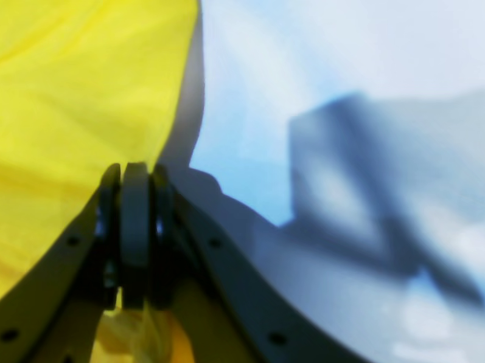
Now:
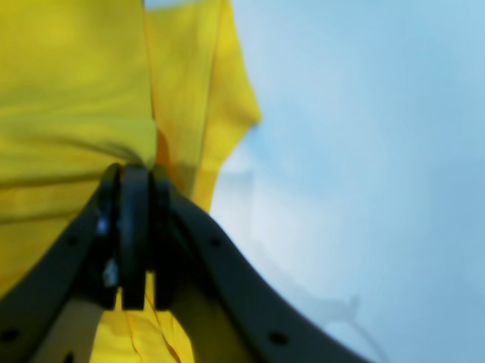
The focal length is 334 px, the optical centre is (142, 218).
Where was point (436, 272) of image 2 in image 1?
out of view
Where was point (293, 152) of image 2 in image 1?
out of view
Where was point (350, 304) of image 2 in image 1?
out of view
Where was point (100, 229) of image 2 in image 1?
on the gripper
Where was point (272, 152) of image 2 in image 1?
out of view
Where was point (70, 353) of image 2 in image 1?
on the gripper
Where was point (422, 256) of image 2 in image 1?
out of view
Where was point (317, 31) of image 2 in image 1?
out of view
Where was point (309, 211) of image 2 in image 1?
out of view
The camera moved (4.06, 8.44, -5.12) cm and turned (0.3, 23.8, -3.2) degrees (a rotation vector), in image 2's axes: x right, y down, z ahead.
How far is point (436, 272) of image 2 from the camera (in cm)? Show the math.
Match in image 1: out of view, so can't triangulate
Estimated depth ≈ 18.8 cm
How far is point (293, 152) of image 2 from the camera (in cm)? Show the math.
Match in image 1: out of view, so can't triangulate
Estimated depth ≈ 17.6 cm
